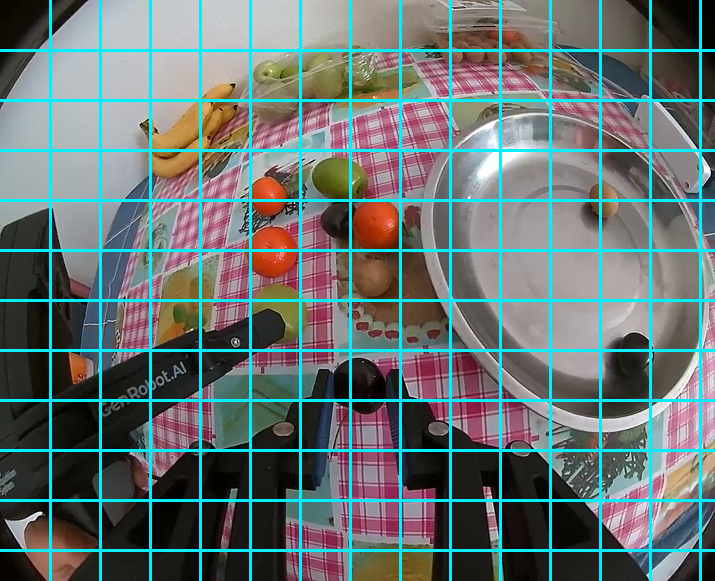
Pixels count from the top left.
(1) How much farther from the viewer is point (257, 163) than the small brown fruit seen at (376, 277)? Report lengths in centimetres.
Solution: 11.7 cm
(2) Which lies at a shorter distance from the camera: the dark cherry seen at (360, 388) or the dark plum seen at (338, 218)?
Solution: the dark cherry
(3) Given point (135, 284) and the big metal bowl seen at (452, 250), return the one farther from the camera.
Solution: point (135, 284)
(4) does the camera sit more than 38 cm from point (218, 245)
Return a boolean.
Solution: false
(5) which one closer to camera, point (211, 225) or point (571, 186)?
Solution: point (571, 186)
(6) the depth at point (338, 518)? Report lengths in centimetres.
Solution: 14.9 cm
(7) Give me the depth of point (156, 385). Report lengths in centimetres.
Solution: 6.0 cm
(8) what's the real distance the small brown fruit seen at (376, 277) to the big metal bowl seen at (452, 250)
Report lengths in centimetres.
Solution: 5.0 cm
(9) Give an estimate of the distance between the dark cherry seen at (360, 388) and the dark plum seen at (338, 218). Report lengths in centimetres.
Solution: 12.7 cm
